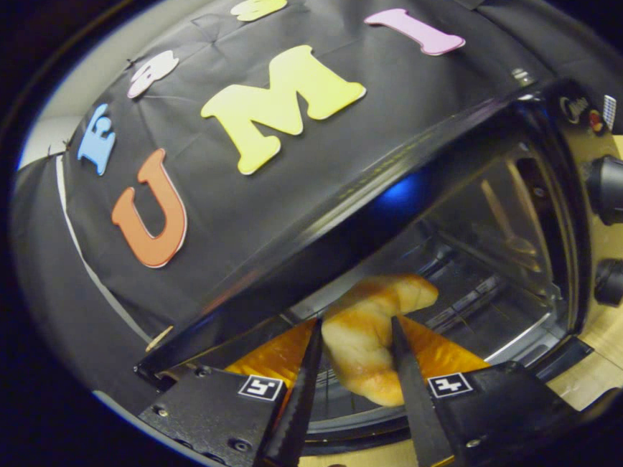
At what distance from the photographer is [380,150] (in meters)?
0.429

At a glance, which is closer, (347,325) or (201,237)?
(347,325)

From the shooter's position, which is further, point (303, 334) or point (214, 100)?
point (214, 100)

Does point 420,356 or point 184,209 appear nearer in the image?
point 420,356

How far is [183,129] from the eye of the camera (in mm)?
474

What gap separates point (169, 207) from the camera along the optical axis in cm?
51.7

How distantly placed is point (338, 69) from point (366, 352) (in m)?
0.589

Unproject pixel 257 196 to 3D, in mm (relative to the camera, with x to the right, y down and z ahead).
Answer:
(-118, -89, 479)

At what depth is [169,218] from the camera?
52.1 cm

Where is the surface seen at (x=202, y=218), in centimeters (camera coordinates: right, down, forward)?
(-26.2, -3.9, 50.4)

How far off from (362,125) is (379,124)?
37 mm

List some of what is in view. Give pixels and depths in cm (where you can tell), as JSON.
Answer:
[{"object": "golden croissant", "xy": [369, 329], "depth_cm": 11.9}, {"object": "wire rack", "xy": [473, 305]}, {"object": "oven", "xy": [358, 204]}]

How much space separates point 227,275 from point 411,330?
48.2cm

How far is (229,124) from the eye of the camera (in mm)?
463

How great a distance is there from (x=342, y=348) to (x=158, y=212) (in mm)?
611

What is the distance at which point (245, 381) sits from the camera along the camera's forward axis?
7.0 centimetres

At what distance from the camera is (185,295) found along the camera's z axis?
553 millimetres

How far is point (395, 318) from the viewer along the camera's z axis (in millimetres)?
131
